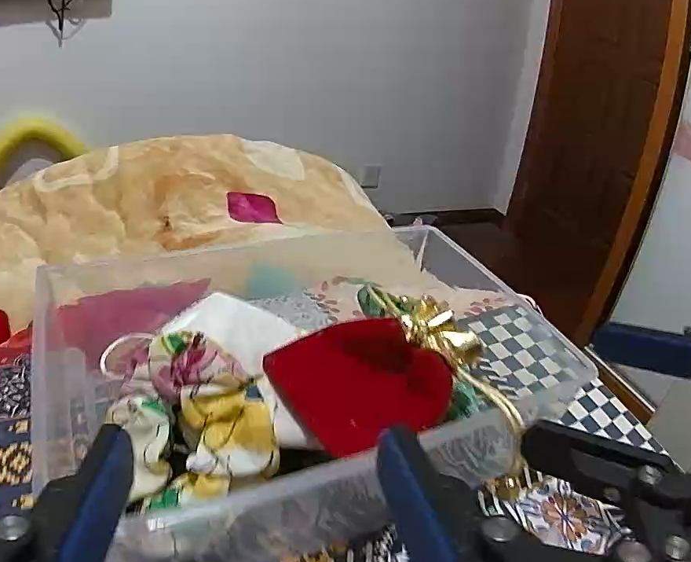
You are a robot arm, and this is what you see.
- Could you check if the orange blanket at column 179, row 204 is closer to the camera than 30 cm? Write 1 for yes and 0 for no.
- 0
- In this picture, how far from the camera is the wooden door at column 611, row 78?
- Somewhere near 173.7 cm.
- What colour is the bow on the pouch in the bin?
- The bow is gold.
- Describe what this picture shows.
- A clear plastic bin holding a red pouch with a gold bow, a floral scrunchie and a white item sits on patterned fabric, with a bunched-up blanket and a brown door behind it and dark gripper parts in front.
- How far does the spot at pixel column 20, row 289 lie from the point of view of this shot?
- Looks like 50.2 cm.
- Quick check: how far is the spot at pixel column 25, row 493 from the wooden door at column 611, row 78?
- Straight line: 227.4 cm.
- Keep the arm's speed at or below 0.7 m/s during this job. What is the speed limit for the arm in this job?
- 0.7 m/s
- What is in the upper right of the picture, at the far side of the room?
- It is a brown wooden door.
